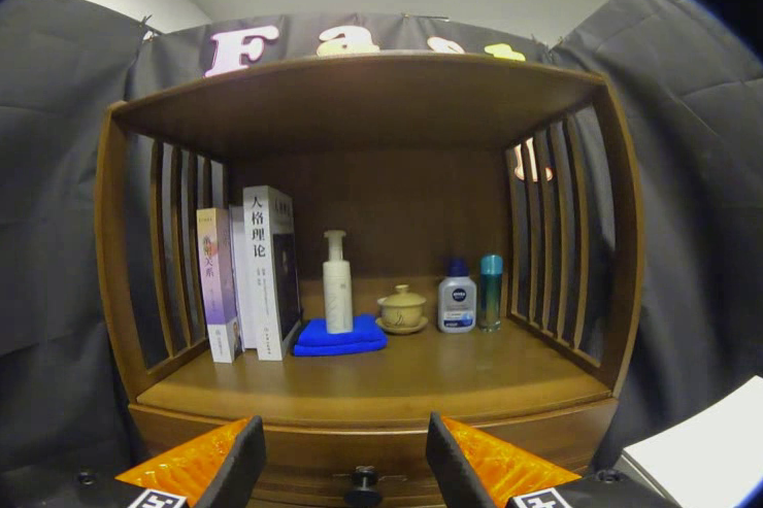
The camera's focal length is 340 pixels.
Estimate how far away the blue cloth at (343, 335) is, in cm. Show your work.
True size ≈ 12.7 cm
Endpoints: (297, 340), (382, 331)
Size in pixels = √((382 − 297)² + (340 − 331)²) = 85 px
Distance = focal length × true size ÷ size in pixels = 340 × 12.7 ÷ 85 = 50.8 cm
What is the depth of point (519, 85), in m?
0.276
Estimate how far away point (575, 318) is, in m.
0.367
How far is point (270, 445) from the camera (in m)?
0.293
